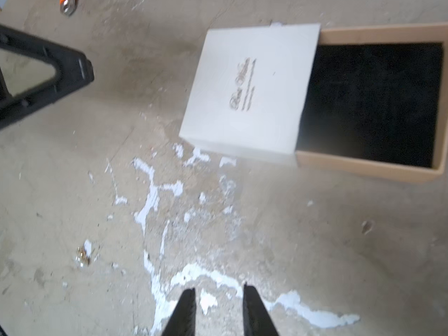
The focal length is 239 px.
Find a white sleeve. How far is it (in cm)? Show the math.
Location: (249, 90)
Endpoints: (235, 149), (261, 26)
Apparent span = √((261 - 235)² + (149 - 26)²) = 126 px
Physical span ≈ 9.3 cm
Depth = focal length · physical span / apparent span = 239 · 9.3 / 126 = 17.6 cm
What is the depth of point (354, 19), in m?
0.196
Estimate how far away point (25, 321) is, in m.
0.259
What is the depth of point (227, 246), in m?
0.194
